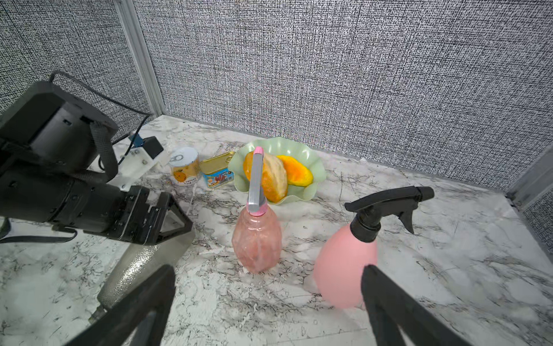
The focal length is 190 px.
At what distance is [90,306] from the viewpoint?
303 millimetres

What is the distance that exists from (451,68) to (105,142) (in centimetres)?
62.5

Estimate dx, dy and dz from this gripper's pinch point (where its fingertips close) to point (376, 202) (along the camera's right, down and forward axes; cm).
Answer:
(11.9, -1.5, 12.2)

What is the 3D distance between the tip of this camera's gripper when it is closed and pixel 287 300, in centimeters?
26.5

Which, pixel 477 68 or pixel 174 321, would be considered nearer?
pixel 174 321

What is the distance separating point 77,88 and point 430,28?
2.978 ft

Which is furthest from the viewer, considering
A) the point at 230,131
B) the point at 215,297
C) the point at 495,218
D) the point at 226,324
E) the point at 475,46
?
the point at 230,131

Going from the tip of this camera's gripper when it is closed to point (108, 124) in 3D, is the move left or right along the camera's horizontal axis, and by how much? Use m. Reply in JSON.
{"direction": "left", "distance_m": 0.184}

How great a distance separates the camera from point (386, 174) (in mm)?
550

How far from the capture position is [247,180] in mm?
451

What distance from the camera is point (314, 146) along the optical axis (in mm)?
644

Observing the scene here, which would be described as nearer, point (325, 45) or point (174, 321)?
point (174, 321)

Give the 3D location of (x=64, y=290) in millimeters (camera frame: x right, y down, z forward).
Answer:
(-339, 189, 319)

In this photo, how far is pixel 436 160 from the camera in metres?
0.524

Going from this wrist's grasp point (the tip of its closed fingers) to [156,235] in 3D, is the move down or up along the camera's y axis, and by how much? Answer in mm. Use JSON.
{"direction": "down", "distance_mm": 34}

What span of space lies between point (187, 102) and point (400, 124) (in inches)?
28.38

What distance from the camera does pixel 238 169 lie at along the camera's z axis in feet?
1.544

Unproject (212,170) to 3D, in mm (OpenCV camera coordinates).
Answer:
(-140, 5, 471)

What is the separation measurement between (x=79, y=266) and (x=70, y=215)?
21.5 cm

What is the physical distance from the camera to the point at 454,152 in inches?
19.53

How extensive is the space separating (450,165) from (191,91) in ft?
2.755

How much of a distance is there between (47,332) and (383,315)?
45.0 cm

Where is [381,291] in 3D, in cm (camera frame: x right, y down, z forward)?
(4.6, 4.7, 8.0)

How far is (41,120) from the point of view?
7.20 inches

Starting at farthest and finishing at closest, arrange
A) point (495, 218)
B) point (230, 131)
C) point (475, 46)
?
1. point (230, 131)
2. point (495, 218)
3. point (475, 46)

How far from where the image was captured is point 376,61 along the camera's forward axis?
1.495ft
